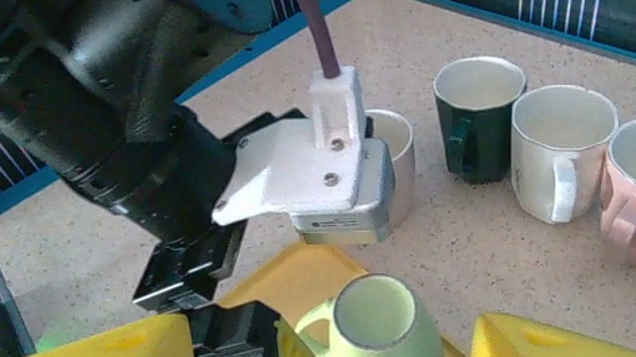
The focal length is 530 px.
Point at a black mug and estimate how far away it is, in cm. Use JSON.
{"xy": [477, 90], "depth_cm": 51.6}
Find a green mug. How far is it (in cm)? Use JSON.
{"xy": [384, 348], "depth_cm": 32.5}
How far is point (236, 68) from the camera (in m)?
0.830
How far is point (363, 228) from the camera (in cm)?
22.0
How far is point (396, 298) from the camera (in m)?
0.350
